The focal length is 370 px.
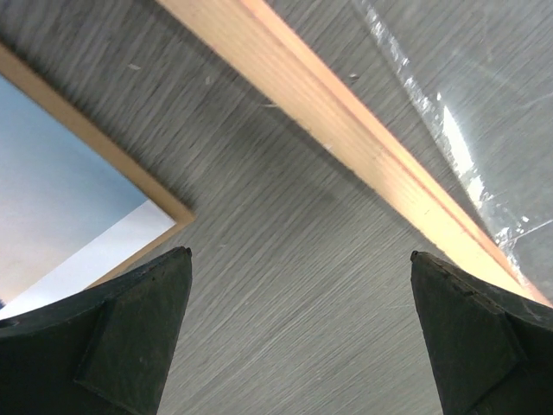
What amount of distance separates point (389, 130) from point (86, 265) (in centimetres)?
14.7

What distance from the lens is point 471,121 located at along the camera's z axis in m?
0.157

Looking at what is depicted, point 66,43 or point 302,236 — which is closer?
point 66,43

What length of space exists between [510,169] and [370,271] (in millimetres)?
88

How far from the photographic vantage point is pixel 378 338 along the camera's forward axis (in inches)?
9.47

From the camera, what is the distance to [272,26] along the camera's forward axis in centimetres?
12.5

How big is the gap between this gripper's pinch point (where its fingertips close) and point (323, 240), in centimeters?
4.0

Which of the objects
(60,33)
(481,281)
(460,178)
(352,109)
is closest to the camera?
(481,281)

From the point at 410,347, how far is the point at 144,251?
18.8 cm

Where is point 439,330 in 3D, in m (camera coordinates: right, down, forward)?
(0.051, 0.039, 0.113)

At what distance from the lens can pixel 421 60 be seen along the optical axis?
140 millimetres

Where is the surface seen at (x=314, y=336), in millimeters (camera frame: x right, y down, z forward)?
(24, 80, 229)

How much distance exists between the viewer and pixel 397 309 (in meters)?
0.226

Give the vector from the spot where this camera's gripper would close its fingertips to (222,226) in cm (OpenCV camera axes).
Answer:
(-3.4, -1.0, 2.5)

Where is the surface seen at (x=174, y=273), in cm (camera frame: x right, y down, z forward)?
(-3.5, 2.3, 13.1)

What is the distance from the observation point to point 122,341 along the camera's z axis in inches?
3.76

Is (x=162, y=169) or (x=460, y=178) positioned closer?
(x=162, y=169)

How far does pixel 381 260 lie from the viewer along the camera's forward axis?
19.9cm

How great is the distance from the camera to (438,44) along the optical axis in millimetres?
137

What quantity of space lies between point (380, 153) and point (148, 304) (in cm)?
10.7

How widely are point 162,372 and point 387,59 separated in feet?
0.443

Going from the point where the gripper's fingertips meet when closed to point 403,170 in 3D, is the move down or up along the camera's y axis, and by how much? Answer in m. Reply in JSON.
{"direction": "up", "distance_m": 0.035}

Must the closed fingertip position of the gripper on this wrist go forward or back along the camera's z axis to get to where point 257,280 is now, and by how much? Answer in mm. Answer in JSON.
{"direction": "forward", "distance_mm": 47}

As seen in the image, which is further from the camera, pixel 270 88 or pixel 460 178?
pixel 460 178

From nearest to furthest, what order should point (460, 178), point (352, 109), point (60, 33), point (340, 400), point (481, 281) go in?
point (481, 281) < point (60, 33) < point (352, 109) < point (460, 178) < point (340, 400)

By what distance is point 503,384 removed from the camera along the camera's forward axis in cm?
7.6

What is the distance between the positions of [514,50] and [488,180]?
0.202ft
